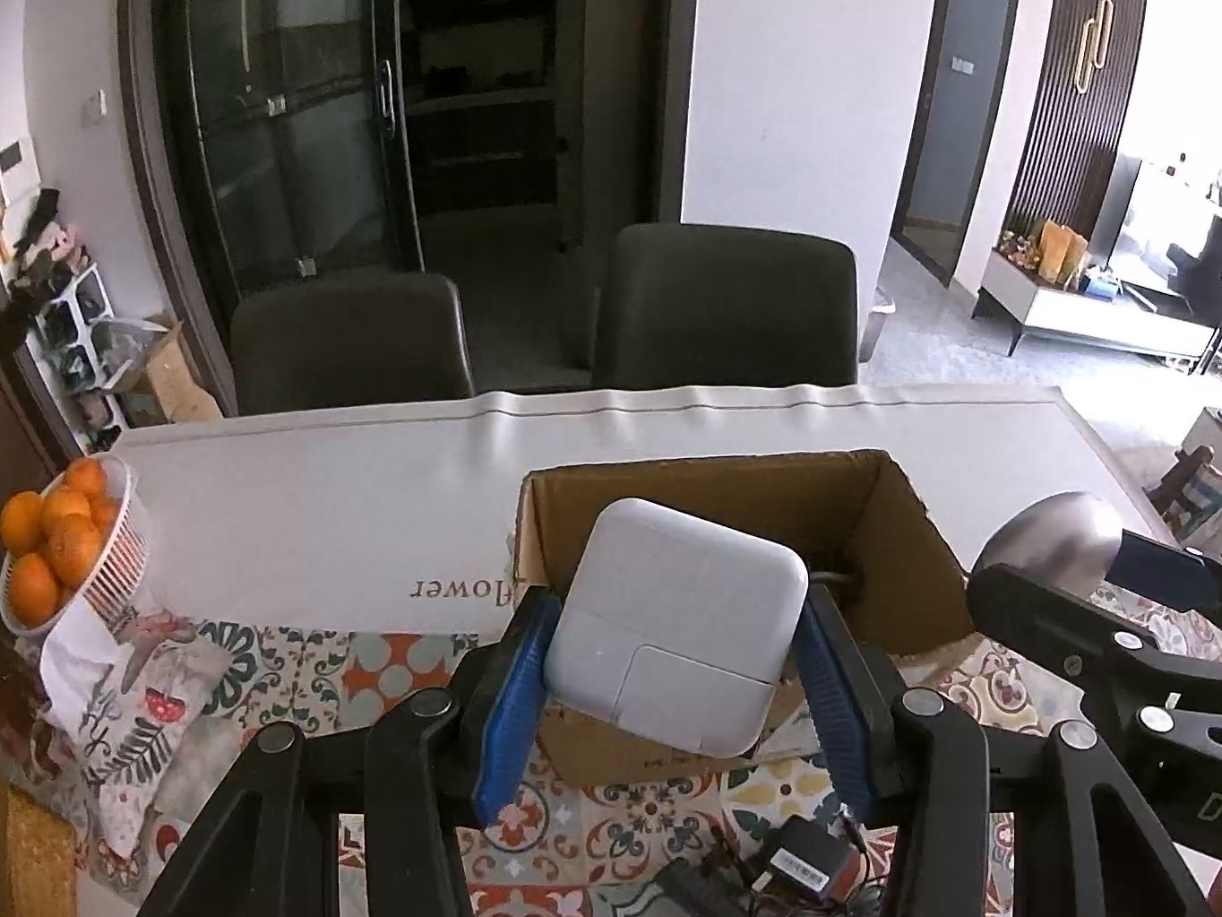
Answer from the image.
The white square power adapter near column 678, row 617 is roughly 1.7 inches across.
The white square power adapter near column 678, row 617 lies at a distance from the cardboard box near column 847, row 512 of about 12.0 inches.
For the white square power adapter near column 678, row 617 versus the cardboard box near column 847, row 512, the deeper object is the cardboard box.
